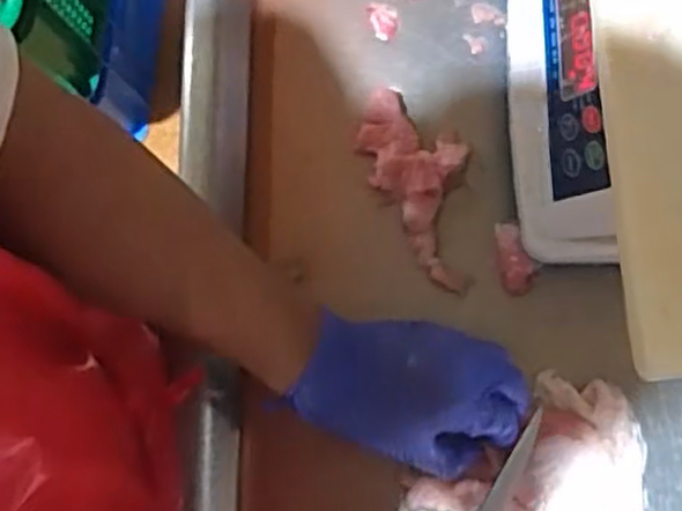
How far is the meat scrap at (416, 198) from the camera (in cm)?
57.2
